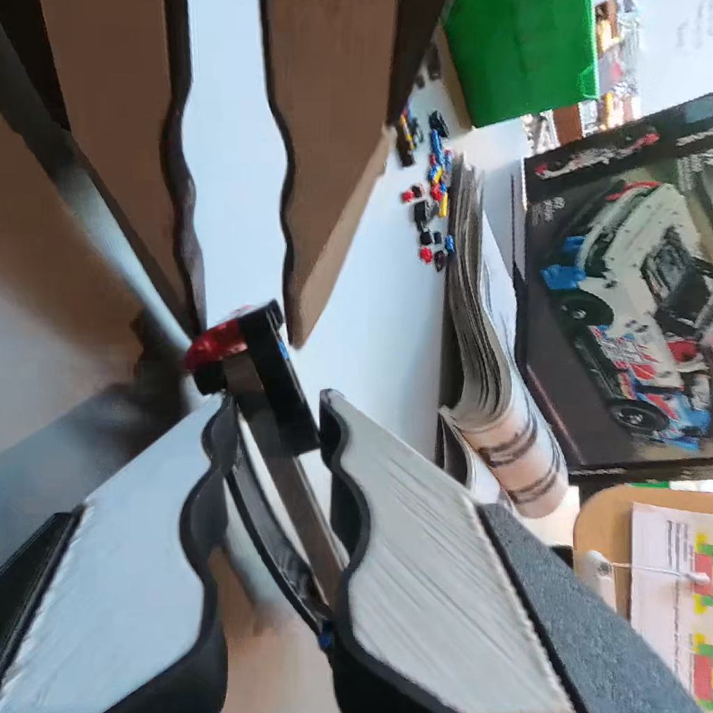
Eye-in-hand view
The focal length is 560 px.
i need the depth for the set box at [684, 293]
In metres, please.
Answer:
0.671 m
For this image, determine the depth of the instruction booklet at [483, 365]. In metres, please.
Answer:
0.393 m
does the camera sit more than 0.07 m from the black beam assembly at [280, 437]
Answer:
yes
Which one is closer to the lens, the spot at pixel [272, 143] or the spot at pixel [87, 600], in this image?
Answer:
the spot at pixel [87, 600]
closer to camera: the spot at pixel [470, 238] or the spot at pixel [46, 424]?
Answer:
the spot at pixel [46, 424]
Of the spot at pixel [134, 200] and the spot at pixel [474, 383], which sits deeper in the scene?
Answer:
the spot at pixel [474, 383]
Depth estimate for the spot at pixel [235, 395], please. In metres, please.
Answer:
0.143 m
